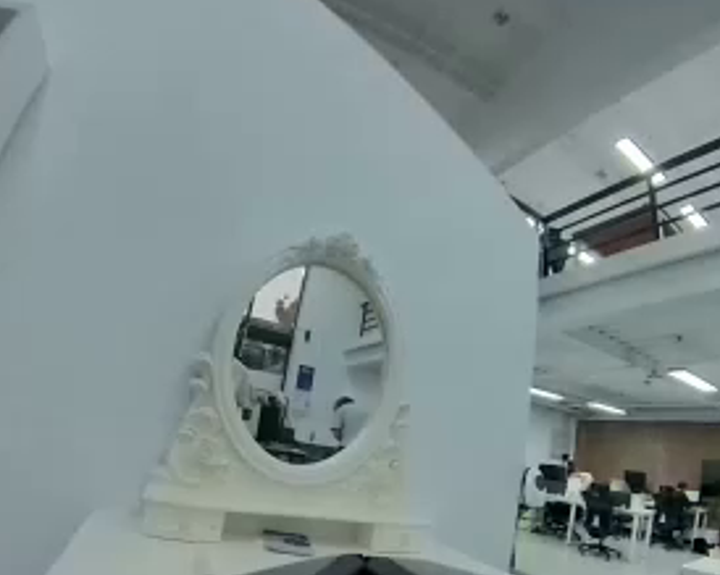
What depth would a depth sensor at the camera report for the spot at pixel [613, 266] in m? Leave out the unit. 3.26
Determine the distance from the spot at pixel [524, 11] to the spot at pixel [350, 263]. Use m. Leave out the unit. 4.57
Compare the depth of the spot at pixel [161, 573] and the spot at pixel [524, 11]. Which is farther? spot at pixel [524, 11]
